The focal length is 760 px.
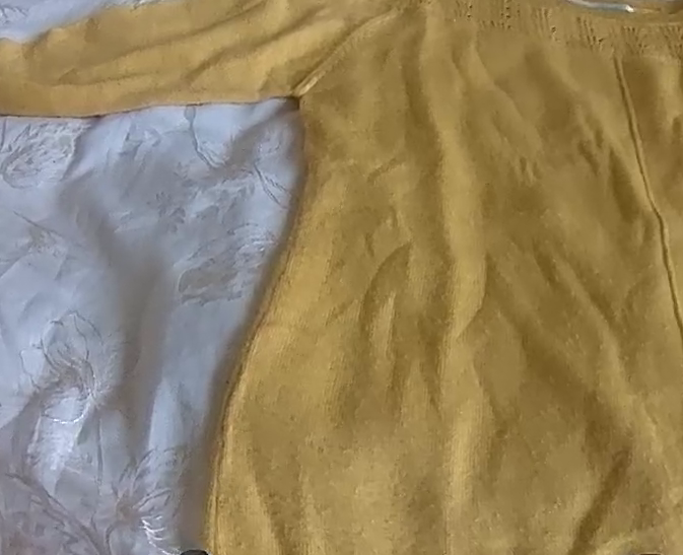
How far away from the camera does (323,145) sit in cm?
41.8

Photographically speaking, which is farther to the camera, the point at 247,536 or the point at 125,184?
the point at 125,184

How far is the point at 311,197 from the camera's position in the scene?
393mm

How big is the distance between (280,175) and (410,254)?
3.65 inches

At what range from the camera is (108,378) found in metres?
0.337

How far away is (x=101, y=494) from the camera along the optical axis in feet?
1.004

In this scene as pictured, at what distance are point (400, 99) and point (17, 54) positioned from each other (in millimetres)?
290

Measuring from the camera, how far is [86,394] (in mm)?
333

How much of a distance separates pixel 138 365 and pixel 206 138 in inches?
6.25

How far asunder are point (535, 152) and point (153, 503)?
26.8 cm

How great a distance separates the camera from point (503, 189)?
1.277 ft

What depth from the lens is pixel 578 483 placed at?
0.935ft

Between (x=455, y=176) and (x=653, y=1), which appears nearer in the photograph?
(x=455, y=176)

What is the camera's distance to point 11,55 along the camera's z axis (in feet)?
1.671

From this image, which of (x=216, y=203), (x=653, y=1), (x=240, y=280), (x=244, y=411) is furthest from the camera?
(x=653, y=1)

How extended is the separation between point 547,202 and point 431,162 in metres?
0.066

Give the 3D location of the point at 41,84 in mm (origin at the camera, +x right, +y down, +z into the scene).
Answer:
(-202, -134, 470)

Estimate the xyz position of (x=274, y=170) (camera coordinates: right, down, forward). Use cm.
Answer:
(-3.7, -5.9, 41.3)

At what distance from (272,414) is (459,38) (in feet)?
0.964

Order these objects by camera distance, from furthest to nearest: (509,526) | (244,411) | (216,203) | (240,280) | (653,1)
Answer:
(653,1) > (216,203) > (240,280) > (244,411) > (509,526)

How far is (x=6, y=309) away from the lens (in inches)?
14.04

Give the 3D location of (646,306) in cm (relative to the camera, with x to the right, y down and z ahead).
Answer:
(14.2, 1.1, 33.2)
